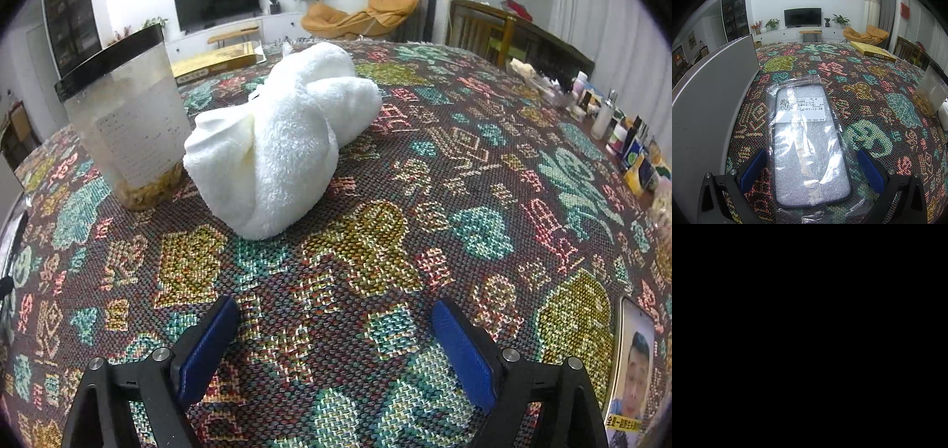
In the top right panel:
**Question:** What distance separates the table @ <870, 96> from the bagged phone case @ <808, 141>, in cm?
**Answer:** About 14.0 centimetres apart.

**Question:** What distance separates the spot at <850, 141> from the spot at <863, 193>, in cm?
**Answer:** About 6.5 centimetres apart.

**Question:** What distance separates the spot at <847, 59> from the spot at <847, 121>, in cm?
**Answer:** About 22.3 centimetres apart.

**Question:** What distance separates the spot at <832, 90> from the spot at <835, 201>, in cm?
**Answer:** About 16.2 centimetres apart.

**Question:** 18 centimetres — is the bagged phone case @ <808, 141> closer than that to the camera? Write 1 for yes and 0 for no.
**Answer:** 1

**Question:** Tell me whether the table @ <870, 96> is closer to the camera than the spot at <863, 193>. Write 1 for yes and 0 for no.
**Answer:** 0

